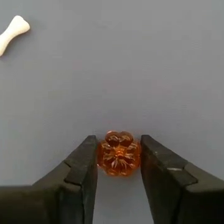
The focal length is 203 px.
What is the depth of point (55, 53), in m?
0.101
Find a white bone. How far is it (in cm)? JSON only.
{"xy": [8, 35], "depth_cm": 10.0}
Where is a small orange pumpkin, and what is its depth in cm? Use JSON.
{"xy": [119, 153], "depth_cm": 9.4}
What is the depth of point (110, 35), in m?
0.101
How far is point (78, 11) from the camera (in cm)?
10.2
